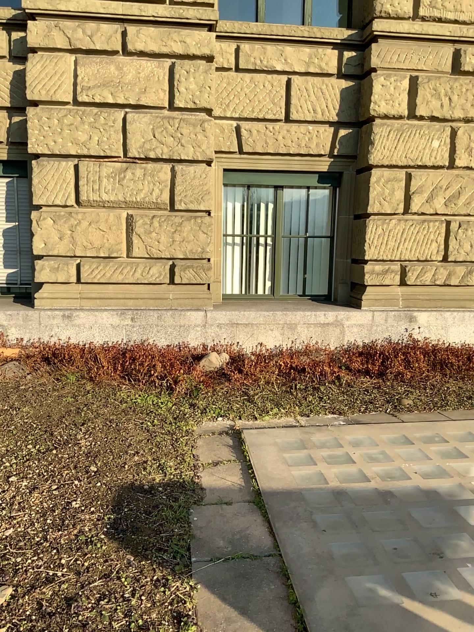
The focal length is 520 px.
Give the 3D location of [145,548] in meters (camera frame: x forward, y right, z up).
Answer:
(2.36, -0.41, -1.08)

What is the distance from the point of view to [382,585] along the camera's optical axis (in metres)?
2.11

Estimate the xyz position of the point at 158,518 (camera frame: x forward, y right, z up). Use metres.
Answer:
(2.61, -0.39, -1.05)

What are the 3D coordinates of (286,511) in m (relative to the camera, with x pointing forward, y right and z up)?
(2.68, 0.26, -1.04)

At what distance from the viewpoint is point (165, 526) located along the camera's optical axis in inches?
100

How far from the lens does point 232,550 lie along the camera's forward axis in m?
2.37

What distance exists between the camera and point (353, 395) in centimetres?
457

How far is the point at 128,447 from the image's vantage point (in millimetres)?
3459

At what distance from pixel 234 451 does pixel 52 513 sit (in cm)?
127

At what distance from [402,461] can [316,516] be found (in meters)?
0.89

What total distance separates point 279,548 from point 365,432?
5.35 ft

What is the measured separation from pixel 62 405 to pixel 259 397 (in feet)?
5.34

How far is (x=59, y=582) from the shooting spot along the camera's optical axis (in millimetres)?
2100

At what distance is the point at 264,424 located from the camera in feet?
13.1

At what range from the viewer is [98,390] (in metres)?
4.55

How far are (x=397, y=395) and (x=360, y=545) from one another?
2349mm

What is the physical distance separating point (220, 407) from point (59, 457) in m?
1.47

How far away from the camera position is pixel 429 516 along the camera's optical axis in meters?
2.61
